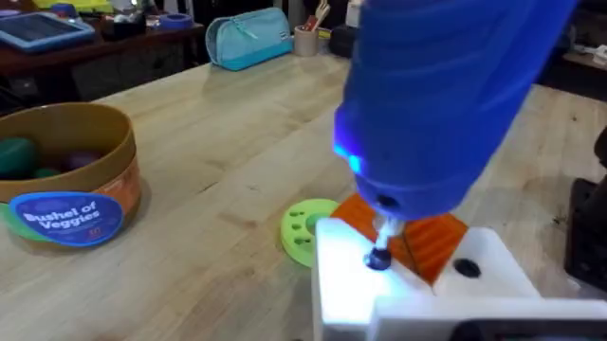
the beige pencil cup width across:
58mm
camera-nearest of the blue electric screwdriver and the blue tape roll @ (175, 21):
the blue electric screwdriver
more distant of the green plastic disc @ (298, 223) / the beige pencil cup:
the beige pencil cup
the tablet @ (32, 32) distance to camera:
1056mm
